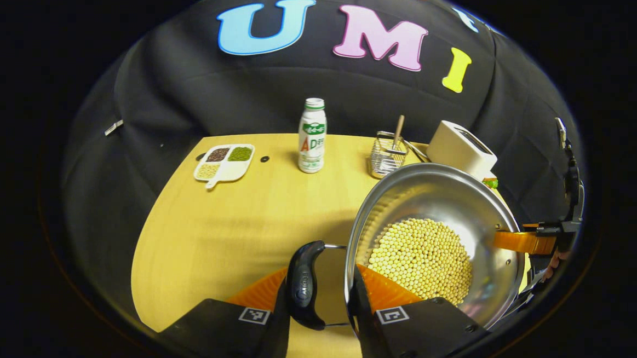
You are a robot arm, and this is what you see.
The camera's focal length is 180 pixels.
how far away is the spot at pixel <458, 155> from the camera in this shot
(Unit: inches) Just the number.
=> 15.2
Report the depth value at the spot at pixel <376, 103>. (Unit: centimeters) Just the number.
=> 59.7
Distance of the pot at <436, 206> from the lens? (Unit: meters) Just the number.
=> 0.214
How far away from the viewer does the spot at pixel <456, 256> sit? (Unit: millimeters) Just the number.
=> 171
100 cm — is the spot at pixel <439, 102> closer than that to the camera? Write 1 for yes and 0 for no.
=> 1
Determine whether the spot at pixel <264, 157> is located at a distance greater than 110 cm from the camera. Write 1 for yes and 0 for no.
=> 0
